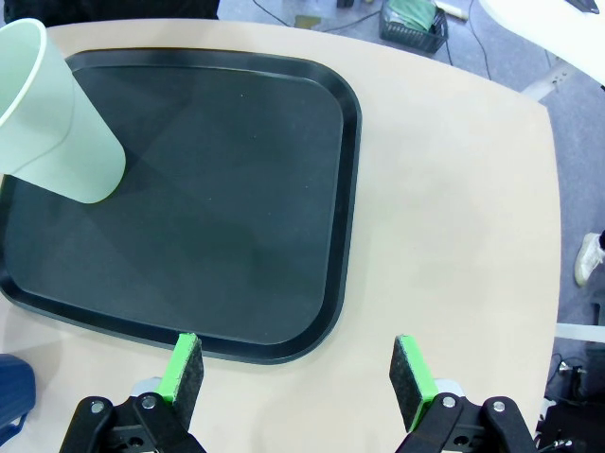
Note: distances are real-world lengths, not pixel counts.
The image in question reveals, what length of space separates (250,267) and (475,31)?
5.849 ft

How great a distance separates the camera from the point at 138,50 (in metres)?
0.28

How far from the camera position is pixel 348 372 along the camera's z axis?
26.6 cm

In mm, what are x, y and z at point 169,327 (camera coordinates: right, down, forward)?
(-107, 81, 254)

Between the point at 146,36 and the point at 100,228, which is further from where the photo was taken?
the point at 146,36

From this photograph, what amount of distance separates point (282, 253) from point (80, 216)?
187 mm

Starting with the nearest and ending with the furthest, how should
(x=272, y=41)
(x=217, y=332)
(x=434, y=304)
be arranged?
(x=217, y=332) → (x=434, y=304) → (x=272, y=41)

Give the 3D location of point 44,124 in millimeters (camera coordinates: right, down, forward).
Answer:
(-138, -56, 140)

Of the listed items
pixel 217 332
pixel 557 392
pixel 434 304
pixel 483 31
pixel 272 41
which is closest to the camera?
pixel 217 332

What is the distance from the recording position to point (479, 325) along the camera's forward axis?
282 millimetres

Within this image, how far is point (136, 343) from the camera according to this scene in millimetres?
252

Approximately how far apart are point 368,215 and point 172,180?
6.70 inches

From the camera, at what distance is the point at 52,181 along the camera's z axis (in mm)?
189

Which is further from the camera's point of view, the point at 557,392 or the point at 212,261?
the point at 557,392

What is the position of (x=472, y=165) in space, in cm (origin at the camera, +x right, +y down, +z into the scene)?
(16.9, -6.1, 30.8)

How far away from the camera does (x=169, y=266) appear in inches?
10.33

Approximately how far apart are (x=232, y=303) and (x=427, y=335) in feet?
0.56

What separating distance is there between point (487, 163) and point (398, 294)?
0.545 feet

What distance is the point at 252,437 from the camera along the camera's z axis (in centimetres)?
24.8

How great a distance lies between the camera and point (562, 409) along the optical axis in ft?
3.20

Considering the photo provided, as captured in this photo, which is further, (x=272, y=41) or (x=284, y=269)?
(x=272, y=41)

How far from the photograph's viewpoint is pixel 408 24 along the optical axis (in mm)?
1254

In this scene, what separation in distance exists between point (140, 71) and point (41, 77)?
0.19 metres
